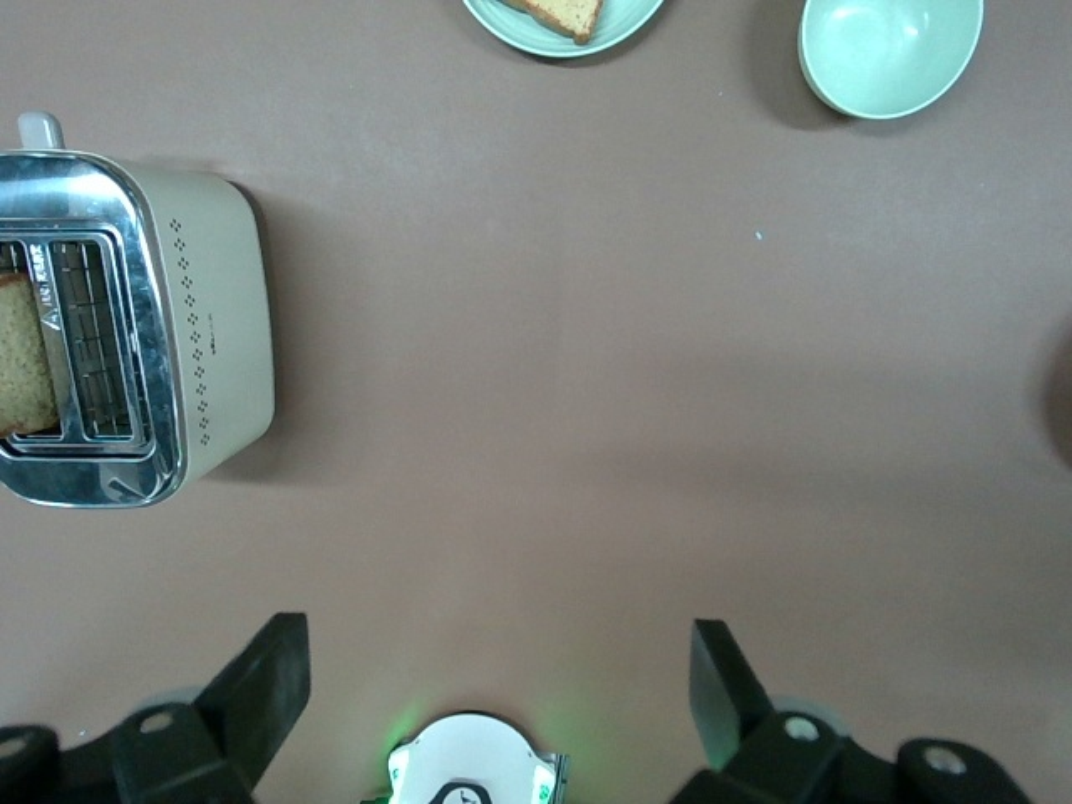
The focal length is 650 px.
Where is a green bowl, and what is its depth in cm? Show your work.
Location: (880, 59)
Endpoints: (801, 59), (968, 59)
Size in pixels = 968 − 801 = 167 px
Physical size ≈ 12.8 cm
Distance = focal length × physical size / size in pixels = 650 × 12.8 / 167 = 49.8 cm
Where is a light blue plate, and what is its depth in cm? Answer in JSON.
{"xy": [556, 49], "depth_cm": 53.6}
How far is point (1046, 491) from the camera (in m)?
0.631
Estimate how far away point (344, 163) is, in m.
0.576
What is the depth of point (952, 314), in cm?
59.2
